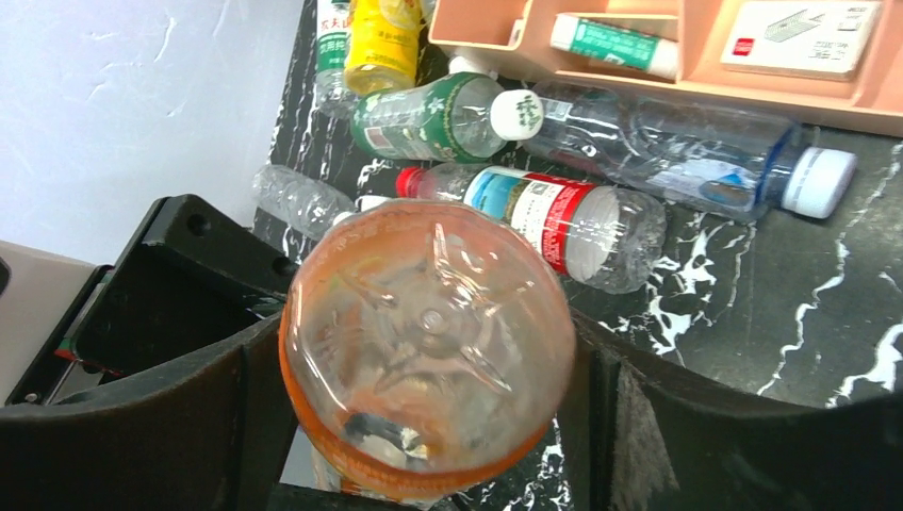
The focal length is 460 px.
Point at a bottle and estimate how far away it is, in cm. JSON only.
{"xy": [593, 226], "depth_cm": 27.1}
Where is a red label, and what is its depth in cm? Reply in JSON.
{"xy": [744, 43], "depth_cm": 23.1}
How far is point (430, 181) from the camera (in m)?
0.38
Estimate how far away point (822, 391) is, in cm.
24.1
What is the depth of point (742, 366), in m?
0.27
